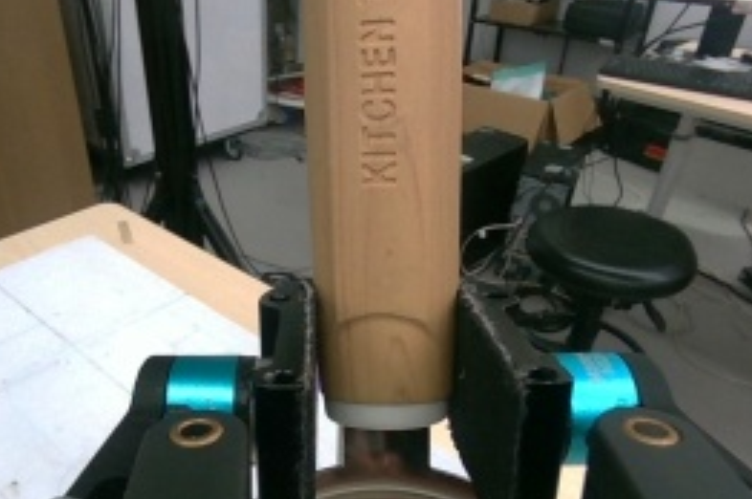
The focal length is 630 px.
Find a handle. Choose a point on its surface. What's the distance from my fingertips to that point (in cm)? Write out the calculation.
Where the fingertips would meet: at (367, 345), depth ≈ 11.2 cm
Handle: at (386, 182), depth ≈ 9.6 cm
Ahead = object depth - fingertip depth = 9.6 - 11.2 = -1.6 cm
Right of the fingertips ≈ 0.2 cm
Down from the fingertips ≈ -2.6 cm
Straight-line distance = √(ahead² + right² + down²) = √((-1.6)² + 0.2² + (-2.6)²) = 3.1 cm
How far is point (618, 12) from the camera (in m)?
2.66
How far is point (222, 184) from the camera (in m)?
2.42
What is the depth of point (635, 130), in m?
2.71
